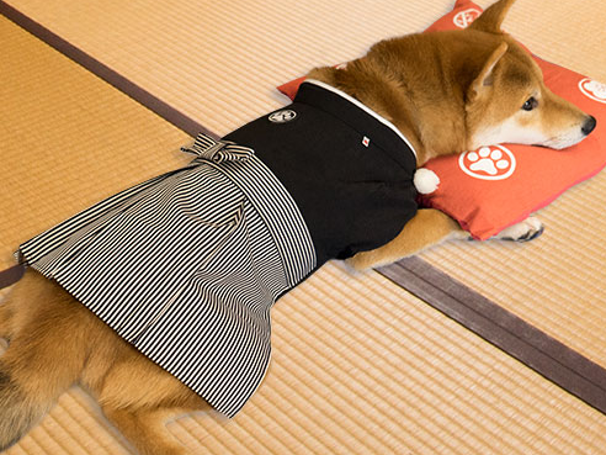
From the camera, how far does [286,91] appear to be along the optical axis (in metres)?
2.41

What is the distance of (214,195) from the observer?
5.21 ft

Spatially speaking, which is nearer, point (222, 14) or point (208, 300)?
point (208, 300)

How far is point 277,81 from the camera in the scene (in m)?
2.50

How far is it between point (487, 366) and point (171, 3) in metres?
1.78

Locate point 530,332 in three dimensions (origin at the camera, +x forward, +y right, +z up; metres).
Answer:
(1.83, 0.51, -0.23)

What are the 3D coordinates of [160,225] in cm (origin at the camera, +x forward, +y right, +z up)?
(149, -27, 0)

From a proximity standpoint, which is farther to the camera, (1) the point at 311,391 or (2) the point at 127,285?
(1) the point at 311,391

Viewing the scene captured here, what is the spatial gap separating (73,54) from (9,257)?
0.92 metres

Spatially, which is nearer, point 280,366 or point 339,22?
point 280,366

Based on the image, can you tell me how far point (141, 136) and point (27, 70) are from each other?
49 cm

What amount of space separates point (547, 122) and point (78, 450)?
136 cm

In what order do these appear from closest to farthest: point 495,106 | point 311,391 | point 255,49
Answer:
point 311,391, point 495,106, point 255,49

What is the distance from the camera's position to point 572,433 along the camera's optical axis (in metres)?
1.64

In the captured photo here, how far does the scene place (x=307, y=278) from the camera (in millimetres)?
1800

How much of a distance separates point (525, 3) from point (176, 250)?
6.64 ft

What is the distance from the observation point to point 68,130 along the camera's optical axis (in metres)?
2.22

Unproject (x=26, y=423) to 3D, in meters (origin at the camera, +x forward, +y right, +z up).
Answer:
(1.36, -0.48, -0.34)

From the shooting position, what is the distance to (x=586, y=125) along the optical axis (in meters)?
2.10

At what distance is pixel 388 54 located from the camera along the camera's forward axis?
1941mm

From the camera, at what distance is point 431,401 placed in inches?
65.6

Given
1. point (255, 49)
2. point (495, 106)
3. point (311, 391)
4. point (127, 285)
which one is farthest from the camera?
point (255, 49)

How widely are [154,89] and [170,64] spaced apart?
0.15 m
